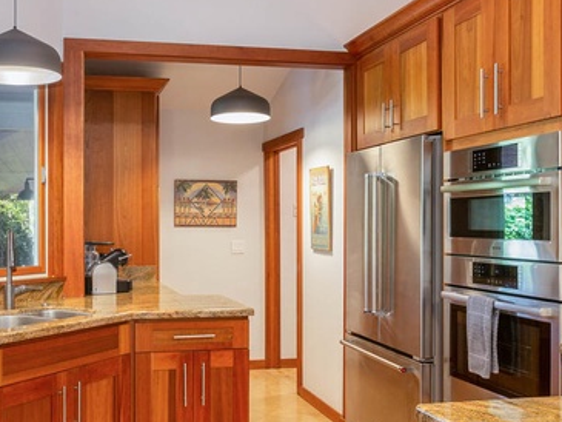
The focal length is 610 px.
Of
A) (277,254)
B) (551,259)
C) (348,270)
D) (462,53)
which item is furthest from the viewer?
(277,254)

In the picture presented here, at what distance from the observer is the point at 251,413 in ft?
13.9

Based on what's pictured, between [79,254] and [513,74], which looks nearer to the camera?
[513,74]

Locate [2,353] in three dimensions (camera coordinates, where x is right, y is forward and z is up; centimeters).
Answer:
(-106, 215, -54)

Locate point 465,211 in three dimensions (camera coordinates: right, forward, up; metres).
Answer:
(0.80, 2.87, -0.01)

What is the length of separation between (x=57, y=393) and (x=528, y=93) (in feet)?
7.35

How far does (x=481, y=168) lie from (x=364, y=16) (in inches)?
57.4

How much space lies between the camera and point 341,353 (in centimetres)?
407

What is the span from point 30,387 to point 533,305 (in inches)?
78.1

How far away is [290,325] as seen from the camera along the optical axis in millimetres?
5460

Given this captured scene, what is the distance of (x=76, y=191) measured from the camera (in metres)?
3.12

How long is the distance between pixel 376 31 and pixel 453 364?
182 centimetres

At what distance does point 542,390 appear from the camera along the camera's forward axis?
2426 mm

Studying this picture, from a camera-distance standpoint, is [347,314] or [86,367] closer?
[86,367]

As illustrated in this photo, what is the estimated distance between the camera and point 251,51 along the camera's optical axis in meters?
3.56

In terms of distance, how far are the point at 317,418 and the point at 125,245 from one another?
1801 millimetres

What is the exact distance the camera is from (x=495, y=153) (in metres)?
2.69

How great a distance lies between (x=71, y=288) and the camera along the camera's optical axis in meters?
3.13

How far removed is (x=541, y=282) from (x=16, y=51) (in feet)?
7.06

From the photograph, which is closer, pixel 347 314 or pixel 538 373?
pixel 538 373

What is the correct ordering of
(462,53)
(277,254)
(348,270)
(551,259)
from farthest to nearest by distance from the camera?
(277,254), (348,270), (462,53), (551,259)

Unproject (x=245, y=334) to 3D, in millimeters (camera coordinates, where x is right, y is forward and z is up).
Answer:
(-194, 3031, -623)

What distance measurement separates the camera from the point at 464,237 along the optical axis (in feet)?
9.41
